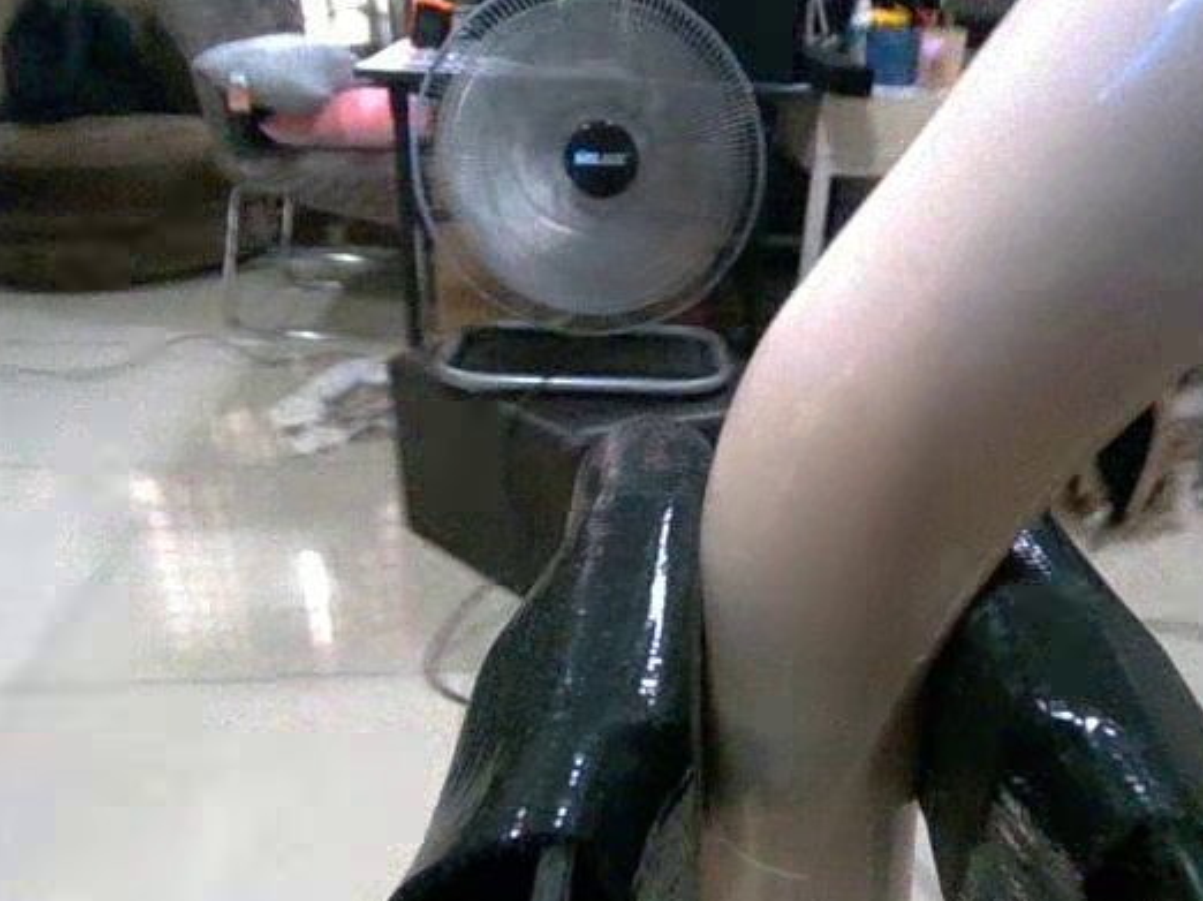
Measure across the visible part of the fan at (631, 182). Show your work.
Real span ≈ 42.0 cm
Opposite edges: (415, 182), (761, 182)
Apparent span = 761 - 415 = 346 px
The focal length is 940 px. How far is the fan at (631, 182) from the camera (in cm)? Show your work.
Depth = focal length × real span / apparent span = 940 × 42.0 / 346 = 114.1 cm
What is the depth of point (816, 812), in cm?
7.2
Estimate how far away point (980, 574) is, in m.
0.065
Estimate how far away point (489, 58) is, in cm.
107.3
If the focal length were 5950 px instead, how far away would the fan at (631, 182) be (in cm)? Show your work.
Depth = focal length × real span / apparent span = 5950 × 42.0 / 346 = 722.3 cm
